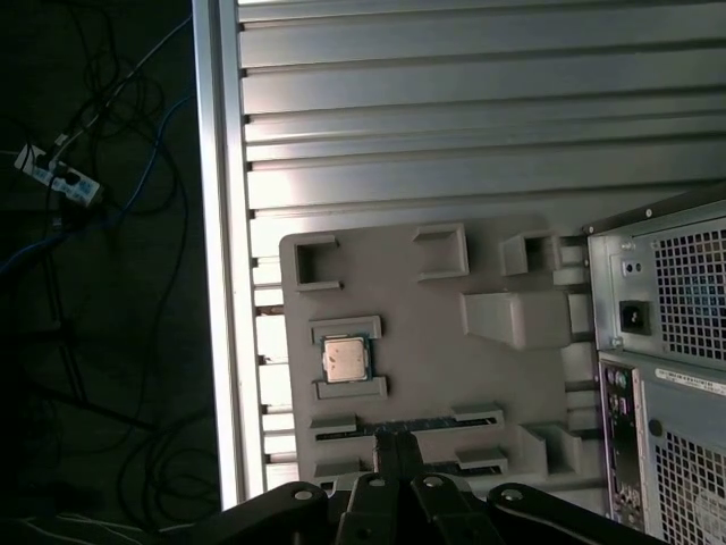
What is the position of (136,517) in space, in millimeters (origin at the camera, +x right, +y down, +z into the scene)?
(-608, 641, 1193)

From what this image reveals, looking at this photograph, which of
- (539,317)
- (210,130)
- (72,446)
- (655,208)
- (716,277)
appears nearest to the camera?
(539,317)

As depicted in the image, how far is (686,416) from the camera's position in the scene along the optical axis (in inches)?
10.32

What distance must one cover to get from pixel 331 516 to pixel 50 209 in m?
1.362

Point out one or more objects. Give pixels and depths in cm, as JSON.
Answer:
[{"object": "grey holder plate", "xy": [432, 308], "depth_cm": 36.1}, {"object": "cpu", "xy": [344, 358], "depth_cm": 34.6}, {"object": "long memory stick", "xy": [403, 422], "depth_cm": 35.4}]

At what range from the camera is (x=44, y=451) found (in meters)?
1.189

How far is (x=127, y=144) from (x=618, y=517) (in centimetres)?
132.7

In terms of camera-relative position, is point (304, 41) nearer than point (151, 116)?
Yes

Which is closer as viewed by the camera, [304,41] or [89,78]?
[304,41]

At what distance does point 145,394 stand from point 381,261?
1.070 meters

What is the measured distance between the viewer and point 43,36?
3.967 feet

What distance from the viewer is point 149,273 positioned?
1202mm

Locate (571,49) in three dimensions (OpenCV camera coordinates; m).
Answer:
(0.177, -0.195, 0.377)

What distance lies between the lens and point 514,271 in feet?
1.119

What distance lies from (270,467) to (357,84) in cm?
32.4

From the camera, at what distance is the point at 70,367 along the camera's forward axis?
3.895 feet

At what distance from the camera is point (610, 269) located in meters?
0.355

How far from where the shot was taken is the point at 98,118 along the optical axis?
47.68 inches
